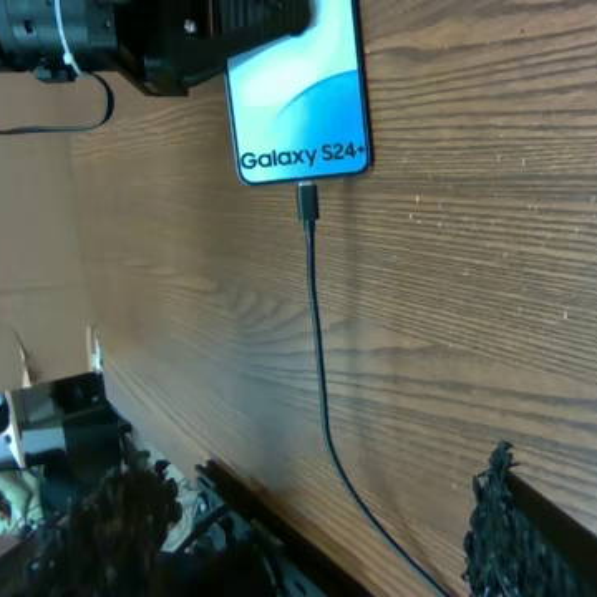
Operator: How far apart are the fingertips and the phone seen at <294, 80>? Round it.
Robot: 0.26 m
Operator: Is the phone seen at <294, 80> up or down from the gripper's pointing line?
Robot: up
